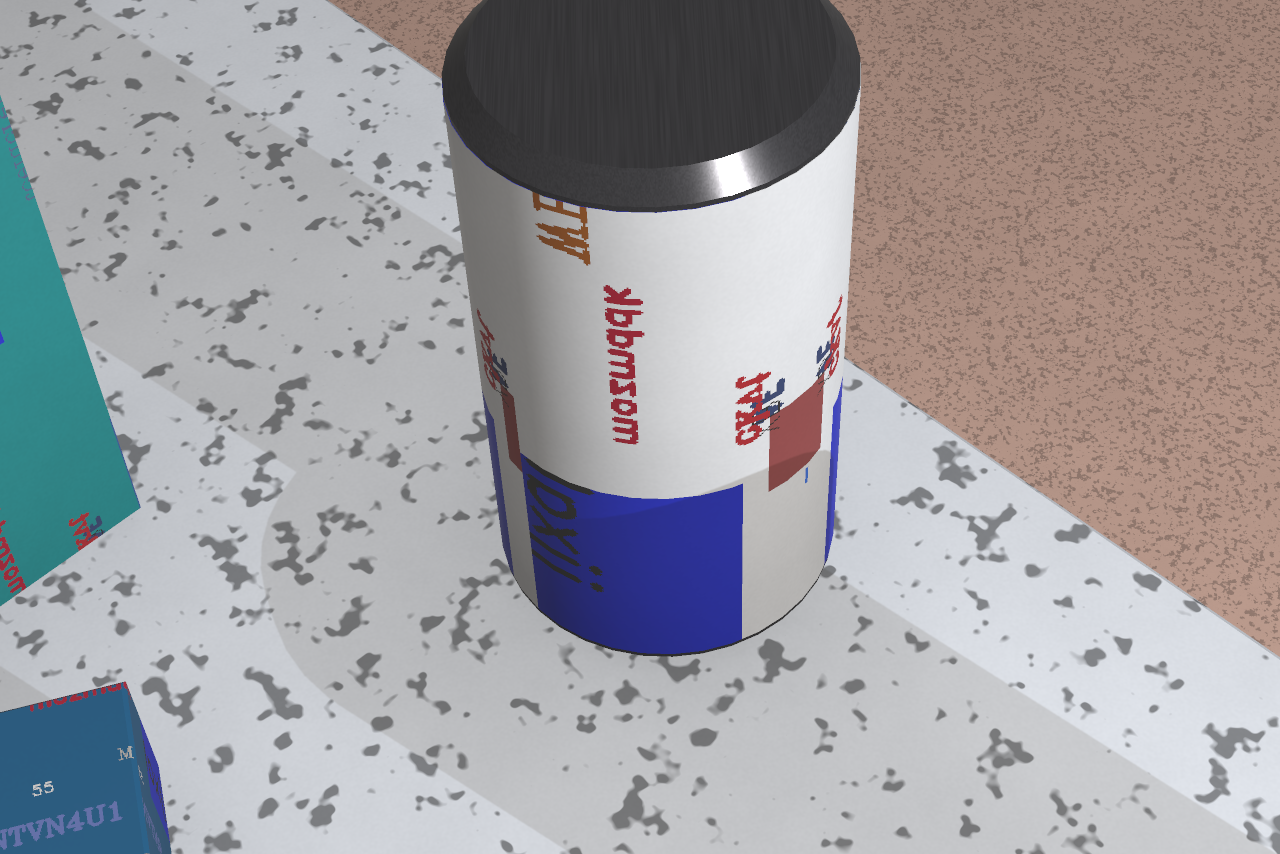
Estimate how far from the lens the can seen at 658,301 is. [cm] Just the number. 31.3
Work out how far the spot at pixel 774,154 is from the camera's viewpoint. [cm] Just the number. 30.2
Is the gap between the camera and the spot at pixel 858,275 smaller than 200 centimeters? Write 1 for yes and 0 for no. 1
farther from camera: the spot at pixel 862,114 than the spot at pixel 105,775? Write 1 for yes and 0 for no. 1
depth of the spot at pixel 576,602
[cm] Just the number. 37.9
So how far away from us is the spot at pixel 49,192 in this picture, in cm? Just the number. 48.3
